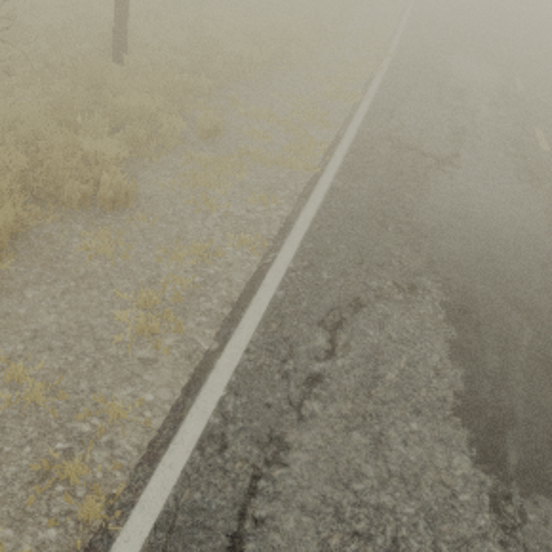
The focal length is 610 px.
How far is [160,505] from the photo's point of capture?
3.98 metres

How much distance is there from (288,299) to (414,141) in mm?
5985

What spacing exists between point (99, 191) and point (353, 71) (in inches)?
403

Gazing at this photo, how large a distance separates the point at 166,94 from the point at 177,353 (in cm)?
641

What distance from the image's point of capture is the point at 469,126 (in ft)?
40.4

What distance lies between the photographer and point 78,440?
444 cm

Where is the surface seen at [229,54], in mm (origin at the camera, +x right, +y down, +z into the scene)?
(-1028, -4875, 13150)

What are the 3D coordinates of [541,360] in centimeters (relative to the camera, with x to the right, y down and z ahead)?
(256, 80, 597)

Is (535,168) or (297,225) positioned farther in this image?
(535,168)

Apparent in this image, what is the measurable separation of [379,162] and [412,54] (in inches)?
377

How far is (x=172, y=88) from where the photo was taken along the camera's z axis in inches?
385

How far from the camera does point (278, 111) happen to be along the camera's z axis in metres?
11.7

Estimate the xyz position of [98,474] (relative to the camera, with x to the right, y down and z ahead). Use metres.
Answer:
(-1.23, 1.36, 4.22)

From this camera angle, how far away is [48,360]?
506 cm

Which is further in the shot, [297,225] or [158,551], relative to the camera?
[297,225]

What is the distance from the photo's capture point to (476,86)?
15495mm

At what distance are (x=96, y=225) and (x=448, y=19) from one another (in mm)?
22639

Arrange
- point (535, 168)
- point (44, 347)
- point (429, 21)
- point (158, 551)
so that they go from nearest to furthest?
point (158, 551) → point (44, 347) → point (535, 168) → point (429, 21)

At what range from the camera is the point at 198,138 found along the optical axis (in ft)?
32.0

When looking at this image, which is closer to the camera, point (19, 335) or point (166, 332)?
point (19, 335)

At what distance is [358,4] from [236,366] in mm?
23867

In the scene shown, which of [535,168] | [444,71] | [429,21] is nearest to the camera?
[535,168]

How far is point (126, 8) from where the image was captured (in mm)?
11650
